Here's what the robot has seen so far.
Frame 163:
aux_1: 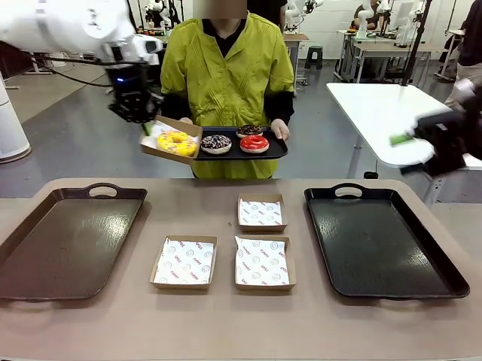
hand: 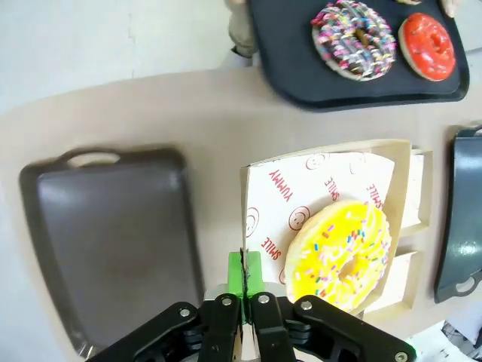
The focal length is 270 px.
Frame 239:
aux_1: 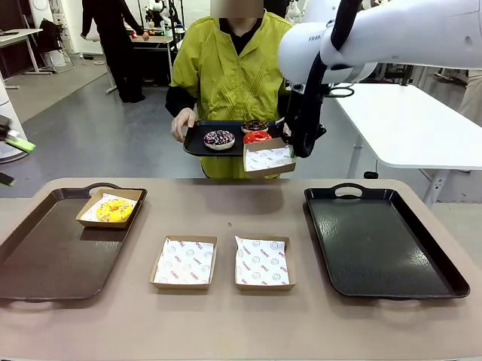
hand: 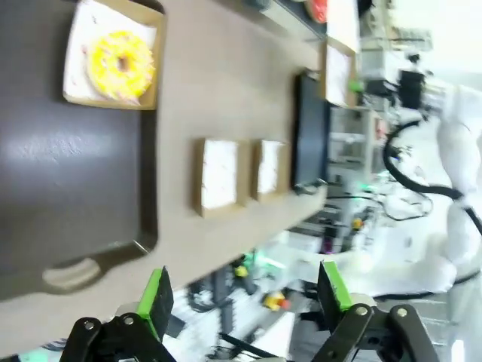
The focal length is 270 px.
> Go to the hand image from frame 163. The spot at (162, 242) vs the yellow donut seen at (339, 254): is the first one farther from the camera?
Yep.
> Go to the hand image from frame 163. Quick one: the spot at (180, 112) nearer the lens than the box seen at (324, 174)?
Nope.
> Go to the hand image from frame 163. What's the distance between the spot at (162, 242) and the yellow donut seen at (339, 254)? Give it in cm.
approx 28.7cm
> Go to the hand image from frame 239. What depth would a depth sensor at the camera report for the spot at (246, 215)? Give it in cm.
It's roughly 63.0cm from the lens.
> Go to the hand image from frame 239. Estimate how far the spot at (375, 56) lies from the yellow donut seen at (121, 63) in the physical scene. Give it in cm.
Around 378.5cm, point to point.
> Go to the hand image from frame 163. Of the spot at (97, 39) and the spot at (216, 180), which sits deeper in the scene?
The spot at (97, 39), I'd say.
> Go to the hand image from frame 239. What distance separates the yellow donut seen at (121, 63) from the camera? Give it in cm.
About 29.8cm from the camera.
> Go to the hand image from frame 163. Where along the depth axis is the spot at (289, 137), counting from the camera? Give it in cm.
Somewhere near 38.9cm.
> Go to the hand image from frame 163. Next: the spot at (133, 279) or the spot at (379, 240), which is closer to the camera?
I'd say the spot at (379, 240).
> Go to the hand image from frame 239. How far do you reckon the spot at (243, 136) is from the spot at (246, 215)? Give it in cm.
Looks like 18.3cm.
